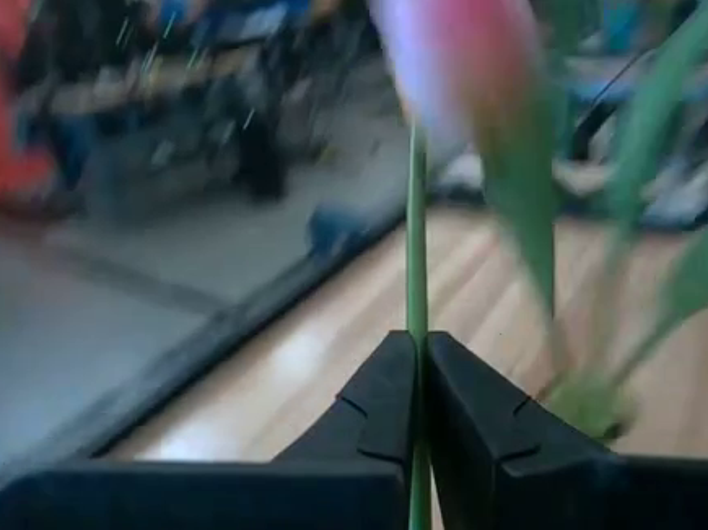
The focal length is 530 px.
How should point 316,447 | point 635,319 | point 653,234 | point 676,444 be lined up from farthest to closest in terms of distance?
point 653,234
point 635,319
point 676,444
point 316,447

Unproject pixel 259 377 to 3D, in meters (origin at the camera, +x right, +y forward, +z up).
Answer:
(-0.081, 0.457, -0.098)

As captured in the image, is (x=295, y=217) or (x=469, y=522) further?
(x=295, y=217)

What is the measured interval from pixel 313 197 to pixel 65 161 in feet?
5.638

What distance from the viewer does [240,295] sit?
245.3cm

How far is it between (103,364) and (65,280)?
99.3 centimetres

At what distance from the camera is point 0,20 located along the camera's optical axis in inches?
132.40

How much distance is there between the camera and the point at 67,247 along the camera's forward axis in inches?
129.72

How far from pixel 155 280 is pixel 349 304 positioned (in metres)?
2.402

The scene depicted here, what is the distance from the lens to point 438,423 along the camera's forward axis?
0.086 metres

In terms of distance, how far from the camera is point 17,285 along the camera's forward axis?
9.537 ft

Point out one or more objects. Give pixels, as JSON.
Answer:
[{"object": "blossom", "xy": [451, 38]}]

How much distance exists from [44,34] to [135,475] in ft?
13.327

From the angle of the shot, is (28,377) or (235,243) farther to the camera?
(235,243)

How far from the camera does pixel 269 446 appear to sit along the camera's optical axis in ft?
1.262

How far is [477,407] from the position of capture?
0.071 metres

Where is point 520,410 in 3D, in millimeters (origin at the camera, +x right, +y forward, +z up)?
(23, 70, -20)

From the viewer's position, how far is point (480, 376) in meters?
0.081
